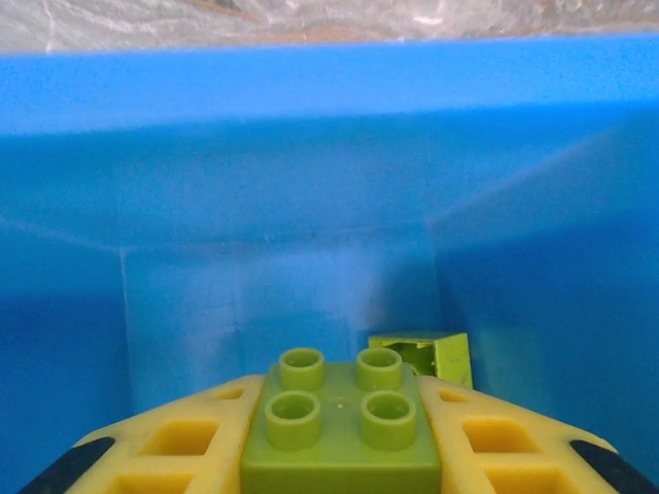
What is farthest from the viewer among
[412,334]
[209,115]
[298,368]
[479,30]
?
[479,30]

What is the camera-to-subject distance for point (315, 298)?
0.528 ft

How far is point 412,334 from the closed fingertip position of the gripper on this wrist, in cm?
6.4

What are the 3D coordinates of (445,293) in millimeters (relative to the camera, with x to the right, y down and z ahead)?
(44, 19, 162)

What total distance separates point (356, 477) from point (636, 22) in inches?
9.79

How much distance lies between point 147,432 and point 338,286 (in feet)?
0.34

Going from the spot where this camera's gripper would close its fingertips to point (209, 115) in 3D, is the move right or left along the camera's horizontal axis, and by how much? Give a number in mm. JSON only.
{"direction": "left", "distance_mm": 20}

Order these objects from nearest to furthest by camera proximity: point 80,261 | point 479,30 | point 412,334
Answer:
point 80,261 < point 412,334 < point 479,30

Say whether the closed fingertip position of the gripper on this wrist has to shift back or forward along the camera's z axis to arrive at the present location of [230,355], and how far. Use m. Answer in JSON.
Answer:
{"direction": "forward", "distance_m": 0.062}

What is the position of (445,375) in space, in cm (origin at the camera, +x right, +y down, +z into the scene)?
(3.8, 4.3, 13.7)

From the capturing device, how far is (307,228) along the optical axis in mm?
150

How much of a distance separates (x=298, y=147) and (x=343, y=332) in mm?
101

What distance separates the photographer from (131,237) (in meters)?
0.13

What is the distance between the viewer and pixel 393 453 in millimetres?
65

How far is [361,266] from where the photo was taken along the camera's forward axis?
0.537 ft

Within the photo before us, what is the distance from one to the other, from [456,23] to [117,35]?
0.488 ft

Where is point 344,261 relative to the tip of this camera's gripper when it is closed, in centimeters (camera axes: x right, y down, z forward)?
(0.3, -2.9, 7.0)

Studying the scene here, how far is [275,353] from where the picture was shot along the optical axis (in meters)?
0.16

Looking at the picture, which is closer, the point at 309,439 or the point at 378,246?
the point at 309,439

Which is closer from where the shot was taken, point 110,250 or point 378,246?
point 110,250

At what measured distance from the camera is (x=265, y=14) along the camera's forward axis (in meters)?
0.17

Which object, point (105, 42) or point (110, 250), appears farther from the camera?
point (105, 42)

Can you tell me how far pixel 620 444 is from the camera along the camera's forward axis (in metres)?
0.09

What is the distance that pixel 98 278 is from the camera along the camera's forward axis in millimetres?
135

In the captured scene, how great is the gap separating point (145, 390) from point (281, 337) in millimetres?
54

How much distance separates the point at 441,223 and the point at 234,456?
0.381 ft

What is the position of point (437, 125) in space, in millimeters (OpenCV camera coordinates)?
(18, -22, 71)
